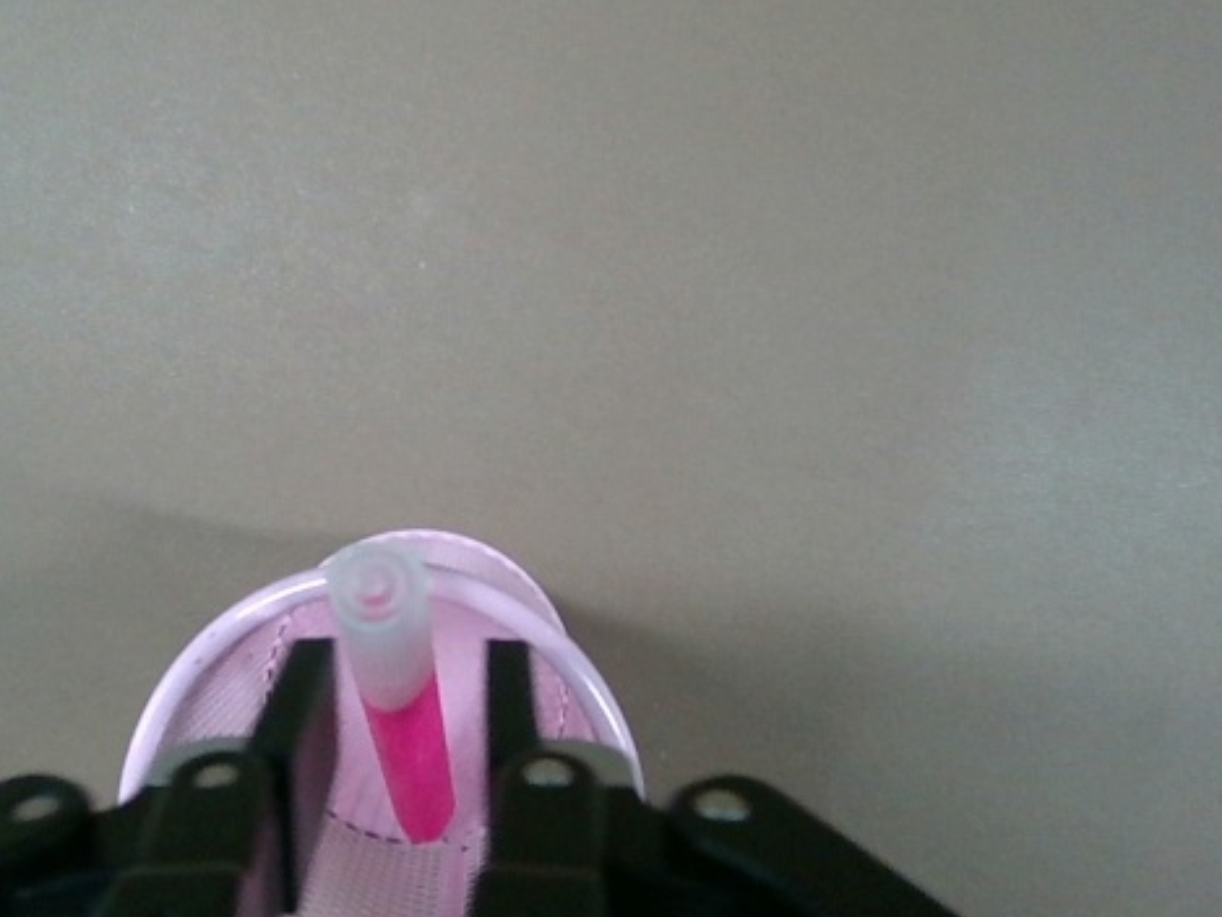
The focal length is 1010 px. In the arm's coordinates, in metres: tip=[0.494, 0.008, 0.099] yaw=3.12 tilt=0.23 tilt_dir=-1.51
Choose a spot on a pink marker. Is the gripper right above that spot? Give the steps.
Pink marker: at (379, 584)
Going straight down, the gripper lands at: (410, 736)
Error right in the image ≈ -0.002 m
Error up in the image ≈ 0.027 m
Image right, in the arm's axes = (cos(yaw), sin(yaw)) = (cos(3.12), sin(3.12)) = (-1.000, 0.022)
Image up, in the arm's axes = (-sin(yaw), cos(yaw)) = (-0.022, -1.000)
Move = error right × image right + error up × image up = -0.002 × (-1.000, 0.022) + 0.027 × (-0.022, -1.000) = (0.001, -0.027) m
New position = tip + move = (0.494, 0.008) + (0.001, -0.027) = (0.495, -0.019) m
Distance to move = √(0.001² + (-0.027)²) = 0.027 m
Lined up (within 0.02 m)? 0.027 ≥ 0.02, so no
